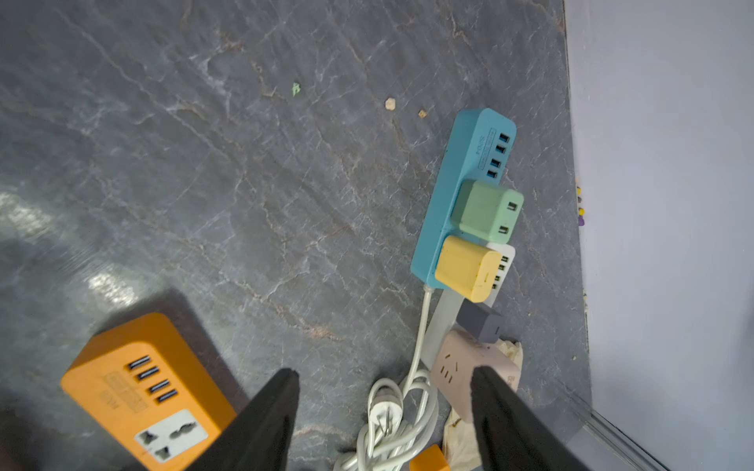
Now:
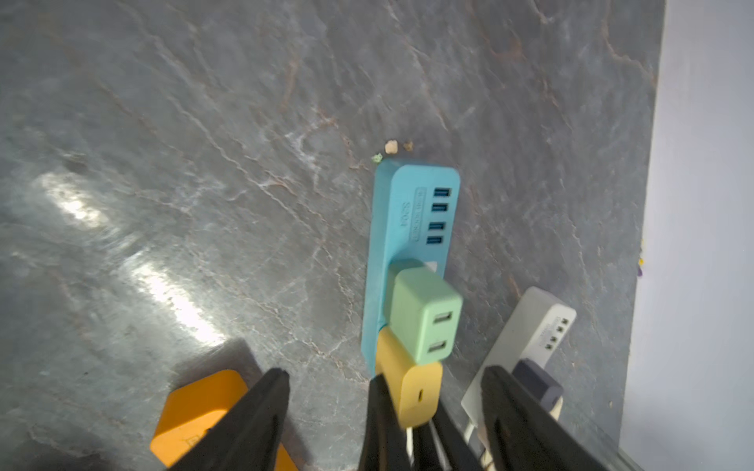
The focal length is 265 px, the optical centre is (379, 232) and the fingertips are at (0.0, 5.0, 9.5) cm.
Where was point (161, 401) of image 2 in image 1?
[80, 348]
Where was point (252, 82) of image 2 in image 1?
[146, 1]
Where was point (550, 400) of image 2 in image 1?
[493, 332]
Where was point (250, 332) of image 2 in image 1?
[175, 271]
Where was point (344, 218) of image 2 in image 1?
[264, 149]
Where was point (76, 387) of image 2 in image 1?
out of view
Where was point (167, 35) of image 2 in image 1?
out of view
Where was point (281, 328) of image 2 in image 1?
[210, 267]
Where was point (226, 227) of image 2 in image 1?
[135, 153]
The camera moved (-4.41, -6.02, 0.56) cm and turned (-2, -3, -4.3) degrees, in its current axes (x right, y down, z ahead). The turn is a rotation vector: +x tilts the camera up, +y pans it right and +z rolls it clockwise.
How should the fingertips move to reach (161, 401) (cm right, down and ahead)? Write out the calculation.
Same point in image 1: (80, 348)
Lens distortion: small
Without the rotation = (80, 348) rotated by (2, 3, 4.3) degrees = (106, 311)
Parallax in y = 311 - 401 = -90 px
Pixels from centre = 311 - 232 = 79 px
Depth = (focal length × move down - pixels from centre × move ahead) / parallax = (265 × (-6.02) - 79 × 0.56) / (-90) = (-1595.3 - 44.24) / (-90) = -1639.54 / (-90) = 18.2 cm
Right of the camera ≈ -15.0 cm
Down from the camera ≈ 10.9 cm
Offset = (right, down, depth) - fingertips = (-15.0, 10.9, 18.2) - (0.0, 5.0, 9.5) = (-15.0, 5.9, 8.7) cm
Is that point where the fingertips would close? no
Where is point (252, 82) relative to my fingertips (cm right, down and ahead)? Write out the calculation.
Same point in image 1: (146, 1)
Lens distortion: small
Without the rotation = (146, 1) rotated by (2, 3, 4.3) degrees = (180, -22)
Parallax in y = -22 - 82 = -104 px
Pixels from centre = -22 - 232 = -254 px
Depth = (focal length × move down - pixels from centre × move ahead) / parallax = (265 × (-6.02) - (-254) × 0.56) / (-104) = (-1595.3 - (-142.24)) / (-104) = -1453.06 / (-104) = 14.0 cm
Right of the camera ≈ -6.7 cm
Down from the camera ≈ -7.4 cm
Offset = (right, down, depth) - fingertips = (-6.7, -7.4, 14.0) - (0.0, 5.0, 9.5) = (-6.7, -12.4, 4.5) cm
Is that point where the fingertips would close? no
